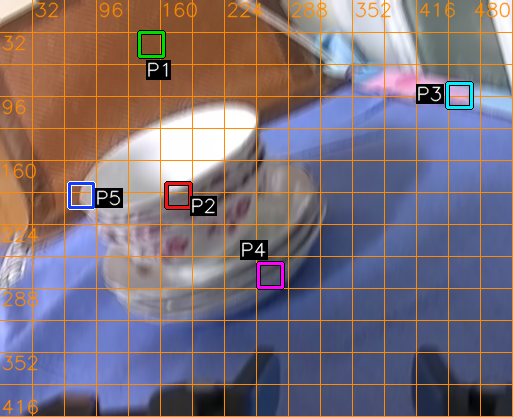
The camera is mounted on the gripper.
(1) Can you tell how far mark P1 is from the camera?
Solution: ~646 mm.
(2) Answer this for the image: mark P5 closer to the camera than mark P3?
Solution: Yep.
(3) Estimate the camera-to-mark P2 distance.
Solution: ~234 mm.
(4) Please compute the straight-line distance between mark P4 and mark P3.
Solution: ~235 mm.
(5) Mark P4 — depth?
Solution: ~247 mm.
